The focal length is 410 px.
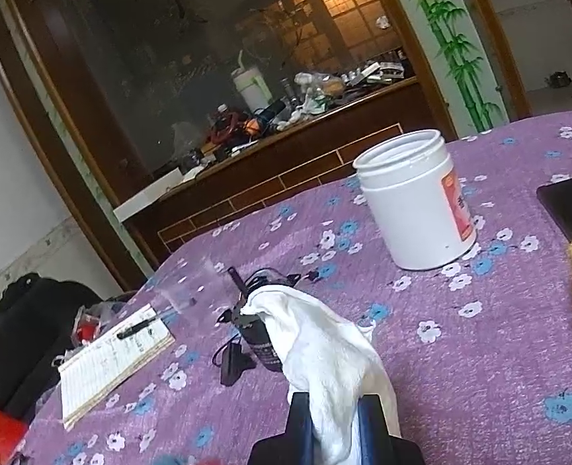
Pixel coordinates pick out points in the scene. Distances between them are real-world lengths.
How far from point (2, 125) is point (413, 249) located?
6.625 feet

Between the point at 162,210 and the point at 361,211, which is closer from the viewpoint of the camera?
the point at 361,211

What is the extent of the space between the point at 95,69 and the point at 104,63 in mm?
55

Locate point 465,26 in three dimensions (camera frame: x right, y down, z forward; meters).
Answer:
(0.545, -0.689, 1.103)

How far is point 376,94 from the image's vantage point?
1.126m

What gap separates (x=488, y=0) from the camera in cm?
94.4

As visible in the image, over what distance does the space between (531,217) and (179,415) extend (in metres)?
0.372

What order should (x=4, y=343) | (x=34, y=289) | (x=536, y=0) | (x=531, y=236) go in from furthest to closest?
(x=536, y=0) > (x=34, y=289) > (x=4, y=343) > (x=531, y=236)

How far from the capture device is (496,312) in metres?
0.251

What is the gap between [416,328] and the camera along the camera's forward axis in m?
0.273

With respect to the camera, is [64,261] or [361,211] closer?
[361,211]

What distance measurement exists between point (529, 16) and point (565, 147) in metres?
4.308

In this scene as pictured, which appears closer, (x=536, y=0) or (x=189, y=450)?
(x=189, y=450)

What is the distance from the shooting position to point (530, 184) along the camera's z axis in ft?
1.289

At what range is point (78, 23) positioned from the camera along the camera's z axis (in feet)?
4.711

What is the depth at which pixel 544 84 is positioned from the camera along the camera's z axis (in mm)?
3614

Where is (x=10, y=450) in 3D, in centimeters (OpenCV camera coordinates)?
(-66.5, 45.8, 68.5)

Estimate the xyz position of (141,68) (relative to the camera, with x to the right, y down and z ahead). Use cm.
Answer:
(-58.8, -67.6, 148.3)

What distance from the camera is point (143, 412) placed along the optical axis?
1.142ft

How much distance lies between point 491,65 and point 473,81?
8.6cm

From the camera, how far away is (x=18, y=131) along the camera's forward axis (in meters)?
1.666

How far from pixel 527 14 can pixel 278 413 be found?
15.535 feet

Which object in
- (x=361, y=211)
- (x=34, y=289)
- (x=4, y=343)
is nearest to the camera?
(x=361, y=211)
